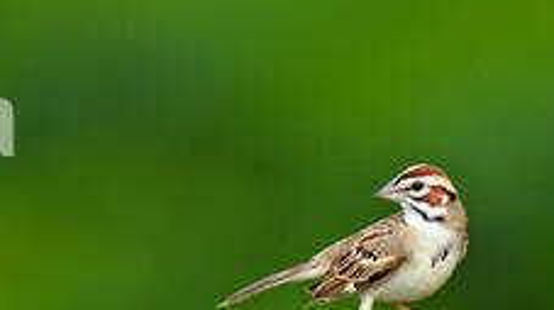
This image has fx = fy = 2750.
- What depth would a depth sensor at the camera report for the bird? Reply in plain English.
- Close to 1.51 m.
